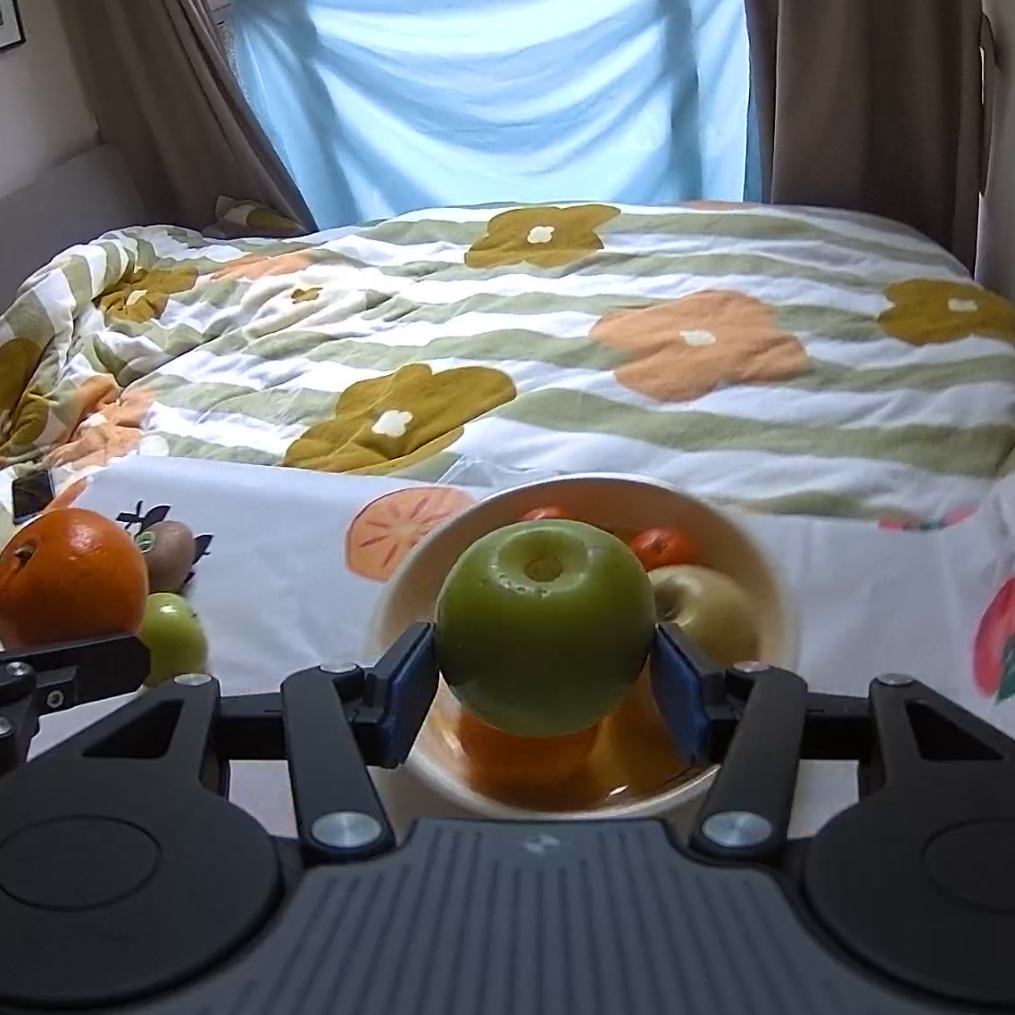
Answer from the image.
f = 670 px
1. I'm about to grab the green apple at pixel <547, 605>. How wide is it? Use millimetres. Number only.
44
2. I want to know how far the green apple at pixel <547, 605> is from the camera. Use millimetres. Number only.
122
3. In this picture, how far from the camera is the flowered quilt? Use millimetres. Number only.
816
